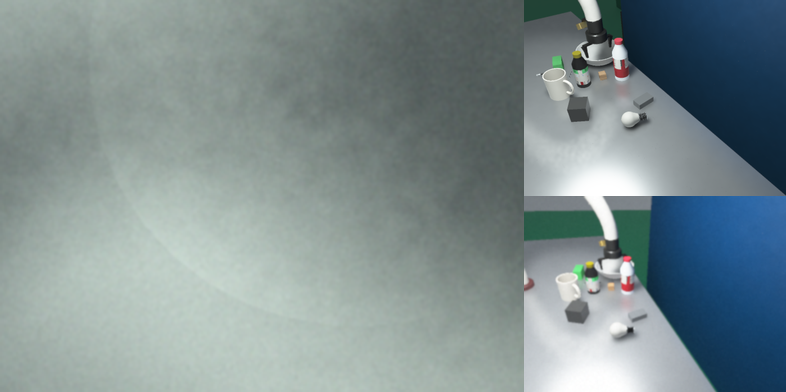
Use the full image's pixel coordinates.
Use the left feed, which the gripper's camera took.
Input: distance from camera to the bowl at 222,273? Round it.
Output: Around 16 cm.
Input: distance from camera to the spot at pixel 243,378? Round it.
Output: Around 16 cm.
Input: distance from camera to the spot at pixel 411,56? Round it.
Output: Around 14 cm.
Input: distance from camera to the spot at pixel 265,327? Round it.
Output: Around 16 cm.
Input: distance from camera to the spot at pixel 483,372? Round it.
Output: Around 16 cm.
Input: distance from camera to the spot at pixel 446,196? Round it.
Output: Around 15 cm.
Input: how far apart the bowl at 222,273 and the spot at pixel 411,56
Round it.
Output: I get 4 cm.
